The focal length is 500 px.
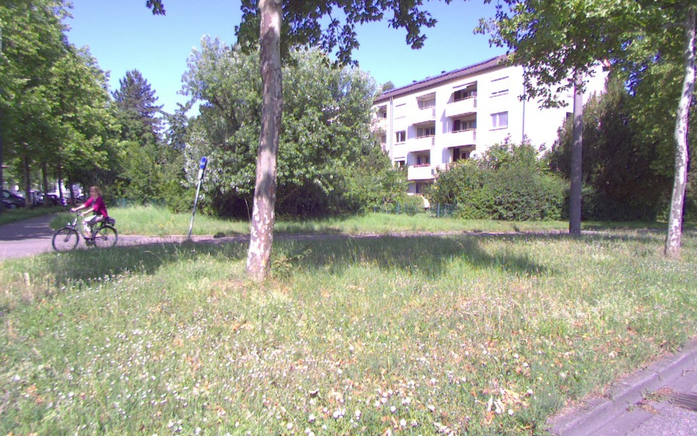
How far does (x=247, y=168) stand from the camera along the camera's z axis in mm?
22372

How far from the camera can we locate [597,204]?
35.4 m

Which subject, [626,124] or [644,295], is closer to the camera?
[644,295]

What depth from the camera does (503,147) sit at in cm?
3757

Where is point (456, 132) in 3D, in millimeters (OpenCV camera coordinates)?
(9694, -7413, 45777)

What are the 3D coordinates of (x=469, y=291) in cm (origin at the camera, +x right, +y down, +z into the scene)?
(181, 106, 764)

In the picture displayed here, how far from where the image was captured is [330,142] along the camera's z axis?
23.7 meters

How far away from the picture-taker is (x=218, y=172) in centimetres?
2335

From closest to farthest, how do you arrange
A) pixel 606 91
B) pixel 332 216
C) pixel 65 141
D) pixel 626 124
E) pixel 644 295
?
pixel 644 295 < pixel 332 216 < pixel 65 141 < pixel 626 124 < pixel 606 91

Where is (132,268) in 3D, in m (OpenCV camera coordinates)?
(-3.72, 0.84, 8.44)

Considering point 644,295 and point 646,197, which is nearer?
point 644,295

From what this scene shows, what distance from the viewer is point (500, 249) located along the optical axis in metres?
12.1

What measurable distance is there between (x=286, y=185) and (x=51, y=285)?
59.1 ft

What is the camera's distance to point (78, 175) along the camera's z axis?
1517 inches

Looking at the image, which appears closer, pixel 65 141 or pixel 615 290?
pixel 615 290

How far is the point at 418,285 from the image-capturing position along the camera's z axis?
7.73m

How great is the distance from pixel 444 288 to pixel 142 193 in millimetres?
29498

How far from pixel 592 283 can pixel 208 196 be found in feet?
82.1

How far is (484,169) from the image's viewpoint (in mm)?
32927

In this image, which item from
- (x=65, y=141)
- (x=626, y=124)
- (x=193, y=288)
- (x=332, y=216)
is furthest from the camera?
(x=626, y=124)

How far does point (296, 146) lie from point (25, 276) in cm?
1604

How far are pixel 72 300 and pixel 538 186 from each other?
100 ft

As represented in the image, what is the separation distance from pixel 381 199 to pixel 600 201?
15136 mm
